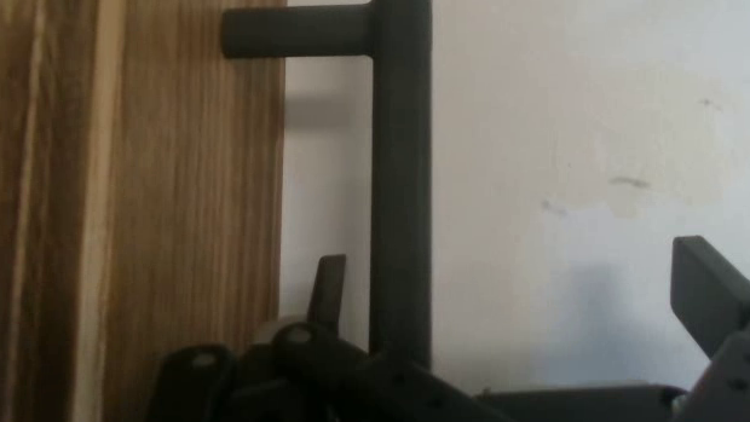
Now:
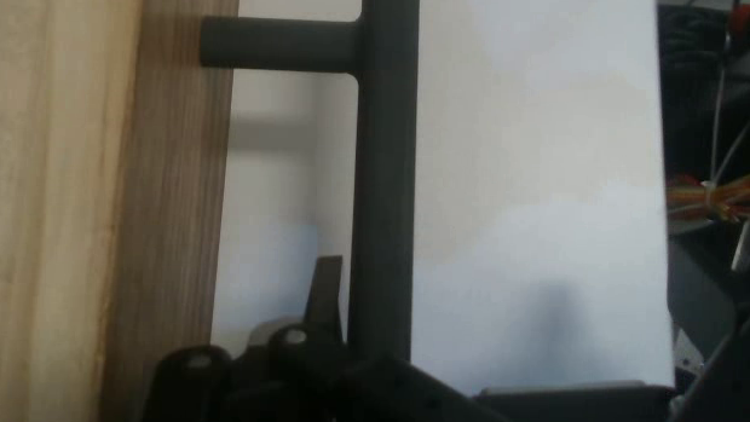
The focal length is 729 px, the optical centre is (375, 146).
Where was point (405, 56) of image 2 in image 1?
moved
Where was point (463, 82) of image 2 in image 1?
out of view
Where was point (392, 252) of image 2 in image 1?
moved
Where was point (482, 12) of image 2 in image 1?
out of view
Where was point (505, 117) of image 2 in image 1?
out of view
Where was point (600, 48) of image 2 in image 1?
out of view
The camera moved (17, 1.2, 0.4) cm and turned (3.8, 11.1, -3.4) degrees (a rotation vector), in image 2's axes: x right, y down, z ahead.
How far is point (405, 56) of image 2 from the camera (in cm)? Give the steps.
In image 1: it moved, so can't triangulate
Depth ~ 15.2 cm
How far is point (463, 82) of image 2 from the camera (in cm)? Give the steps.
In image 1: out of view, so can't triangulate
Depth ~ 26.4 cm
